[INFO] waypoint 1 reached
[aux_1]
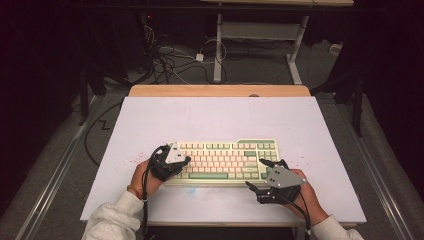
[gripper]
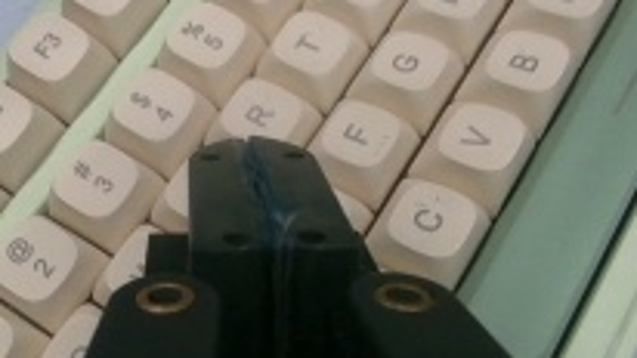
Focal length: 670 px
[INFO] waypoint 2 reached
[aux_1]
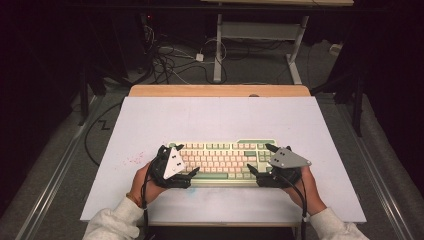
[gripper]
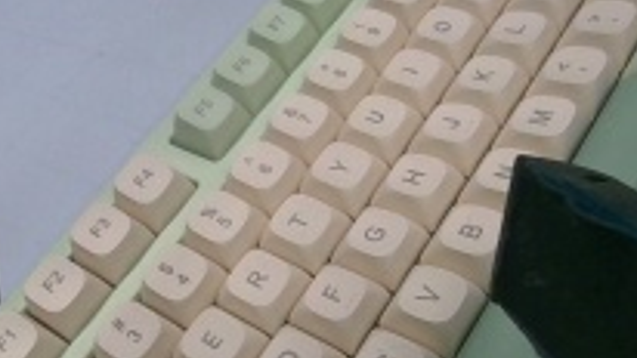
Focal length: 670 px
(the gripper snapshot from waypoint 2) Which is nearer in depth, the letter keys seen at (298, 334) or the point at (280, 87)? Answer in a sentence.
Comparing how far the letter keys seen at (298, 334) and the point at (280, 87) are from the camera, the nearer is the letter keys seen at (298, 334).

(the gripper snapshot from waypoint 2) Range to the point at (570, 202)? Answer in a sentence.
The point at (570, 202) appears at a camera distance of 0.094 m.

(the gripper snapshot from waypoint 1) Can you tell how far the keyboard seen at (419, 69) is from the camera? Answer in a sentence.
The camera is separated from the keyboard seen at (419, 69) by 0.136 m.

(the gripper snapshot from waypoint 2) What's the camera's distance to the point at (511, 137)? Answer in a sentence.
In camera coordinates, the point at (511, 137) has a depth of 0.176 m.

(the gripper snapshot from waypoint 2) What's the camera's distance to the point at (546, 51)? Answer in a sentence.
In camera coordinates, the point at (546, 51) has a depth of 0.197 m.

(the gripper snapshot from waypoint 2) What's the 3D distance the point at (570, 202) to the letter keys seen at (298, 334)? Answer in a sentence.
The 3D distance between the point at (570, 202) and the letter keys seen at (298, 334) comes to 0.075 m.

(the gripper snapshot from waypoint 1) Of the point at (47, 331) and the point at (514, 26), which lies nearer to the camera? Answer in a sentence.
Between the point at (47, 331) and the point at (514, 26), the one that comes first in depth is the point at (47, 331).

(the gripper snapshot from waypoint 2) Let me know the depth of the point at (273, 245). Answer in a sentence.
The camera's distance to the point at (273, 245) comes out to 0.169 m.

